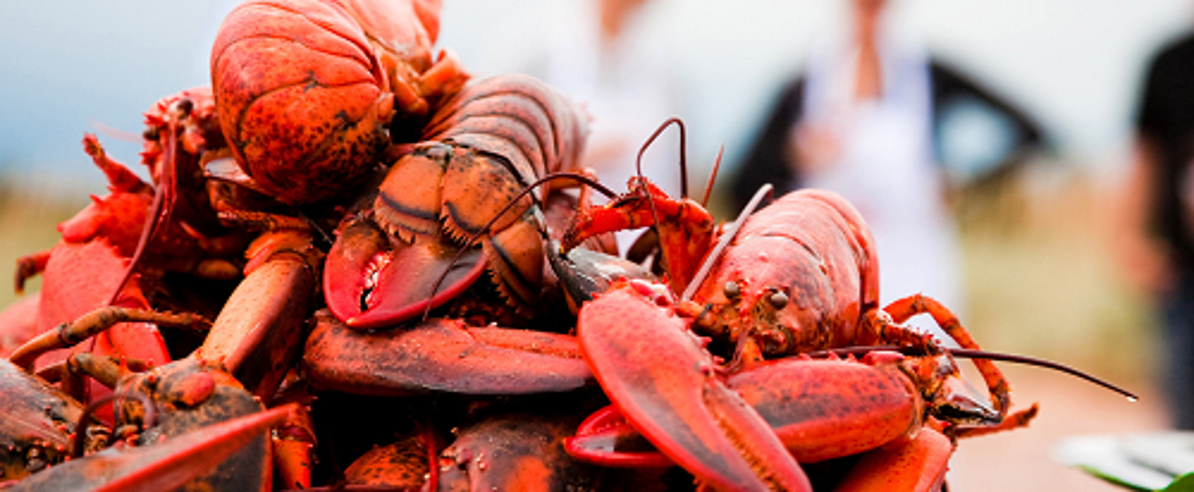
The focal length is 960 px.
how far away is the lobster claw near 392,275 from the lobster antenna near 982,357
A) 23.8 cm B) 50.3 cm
A
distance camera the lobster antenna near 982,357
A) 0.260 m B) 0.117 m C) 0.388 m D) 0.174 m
C
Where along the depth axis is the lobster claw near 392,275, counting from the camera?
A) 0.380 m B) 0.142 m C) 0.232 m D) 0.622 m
A
